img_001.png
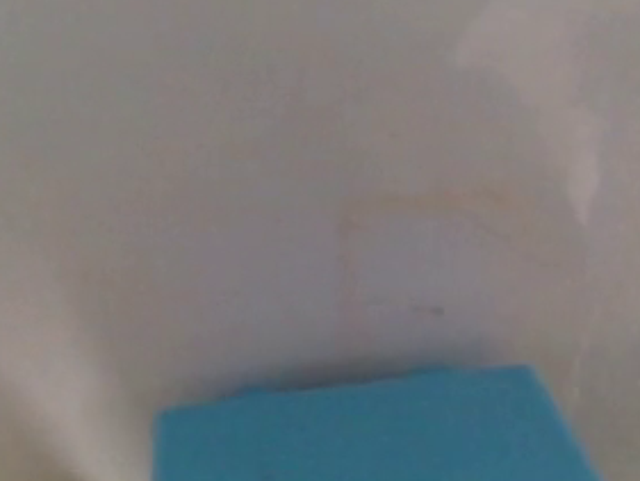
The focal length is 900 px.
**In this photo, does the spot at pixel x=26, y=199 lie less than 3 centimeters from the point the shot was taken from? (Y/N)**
N

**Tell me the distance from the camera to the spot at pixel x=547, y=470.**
~6.2 centimeters

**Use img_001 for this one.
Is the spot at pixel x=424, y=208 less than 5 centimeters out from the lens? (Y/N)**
N

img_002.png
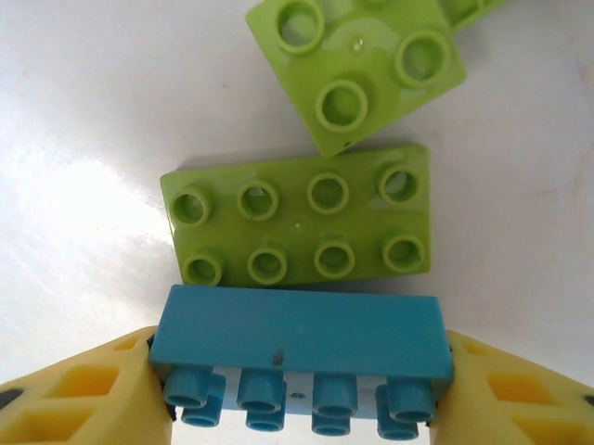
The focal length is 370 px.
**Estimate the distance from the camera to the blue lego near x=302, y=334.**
~7.9 centimeters

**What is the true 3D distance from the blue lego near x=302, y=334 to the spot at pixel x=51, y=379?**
~4.8 centimeters

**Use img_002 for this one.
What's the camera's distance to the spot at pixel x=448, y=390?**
~6.4 centimeters

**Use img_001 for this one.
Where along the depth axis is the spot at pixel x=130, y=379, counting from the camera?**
~7.4 centimeters

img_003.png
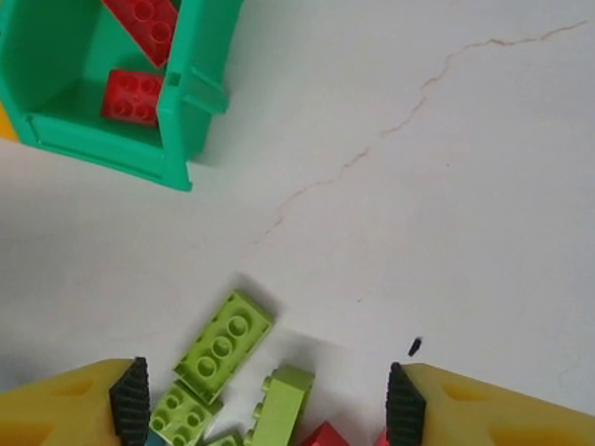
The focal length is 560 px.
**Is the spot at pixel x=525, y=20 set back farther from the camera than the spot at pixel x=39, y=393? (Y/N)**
Y

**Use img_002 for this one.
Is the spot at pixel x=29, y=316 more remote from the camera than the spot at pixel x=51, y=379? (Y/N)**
Y

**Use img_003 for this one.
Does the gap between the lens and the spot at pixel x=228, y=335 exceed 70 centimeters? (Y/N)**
N

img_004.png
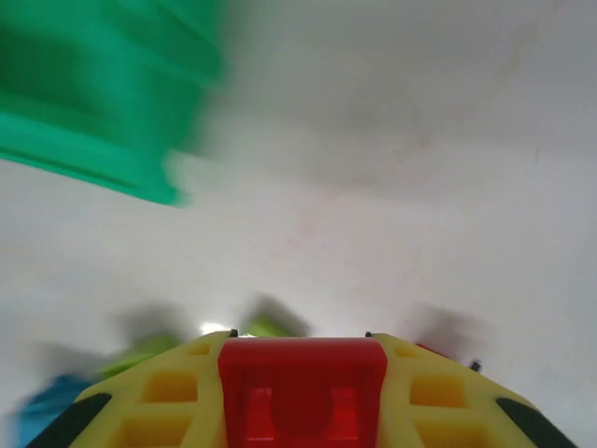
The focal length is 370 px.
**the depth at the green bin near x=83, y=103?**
~16.9 centimeters

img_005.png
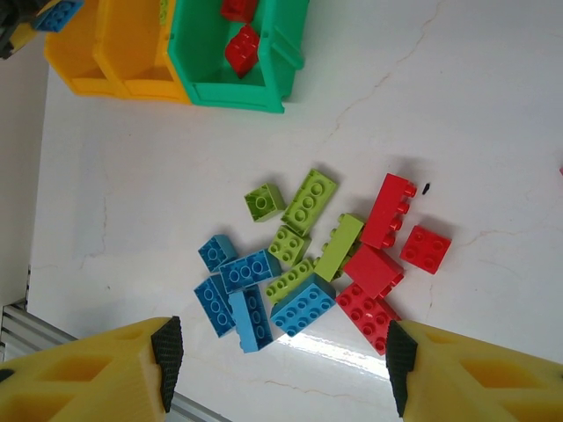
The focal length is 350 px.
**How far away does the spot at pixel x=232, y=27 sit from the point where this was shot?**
~40.8 centimeters

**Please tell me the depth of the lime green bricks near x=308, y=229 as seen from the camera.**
~34.8 centimeters

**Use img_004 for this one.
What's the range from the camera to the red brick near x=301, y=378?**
~6.2 centimeters

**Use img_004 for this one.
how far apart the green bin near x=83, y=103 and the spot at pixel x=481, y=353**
~22.3 centimeters

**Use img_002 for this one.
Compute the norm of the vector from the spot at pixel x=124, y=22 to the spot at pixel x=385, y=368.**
~9.8 centimeters

